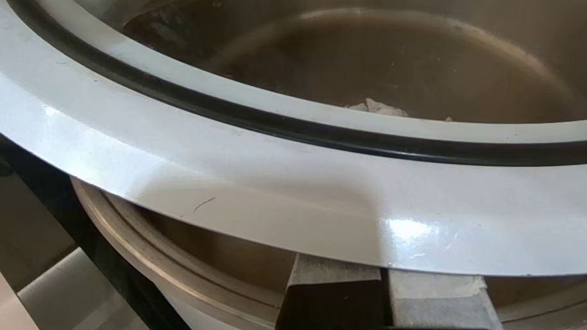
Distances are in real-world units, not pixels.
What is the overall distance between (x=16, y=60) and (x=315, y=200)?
74 millimetres

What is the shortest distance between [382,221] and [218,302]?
62 millimetres

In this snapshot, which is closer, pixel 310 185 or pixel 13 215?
pixel 310 185

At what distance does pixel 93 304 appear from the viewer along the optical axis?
251mm

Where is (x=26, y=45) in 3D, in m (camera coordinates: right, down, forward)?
(-0.060, -0.027, 0.098)

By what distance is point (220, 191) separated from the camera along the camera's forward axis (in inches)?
3.03

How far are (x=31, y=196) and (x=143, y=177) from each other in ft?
0.908

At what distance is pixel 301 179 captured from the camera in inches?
3.01

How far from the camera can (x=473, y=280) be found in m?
0.071

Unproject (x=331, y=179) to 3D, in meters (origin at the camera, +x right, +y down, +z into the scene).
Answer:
(0.007, 0.003, 0.076)

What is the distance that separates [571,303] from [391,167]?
0.074 meters

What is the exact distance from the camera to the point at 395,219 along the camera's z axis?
0.073 m

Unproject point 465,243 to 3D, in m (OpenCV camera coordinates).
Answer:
(0.030, 0.014, 0.071)

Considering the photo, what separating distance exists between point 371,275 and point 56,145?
66mm

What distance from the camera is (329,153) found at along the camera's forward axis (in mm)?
79

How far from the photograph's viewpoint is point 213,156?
0.079 m

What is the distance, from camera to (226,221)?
0.077 meters

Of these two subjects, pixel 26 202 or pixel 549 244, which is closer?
pixel 549 244

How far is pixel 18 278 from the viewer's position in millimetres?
266

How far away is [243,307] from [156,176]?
0.051m

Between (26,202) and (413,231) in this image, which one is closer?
(413,231)
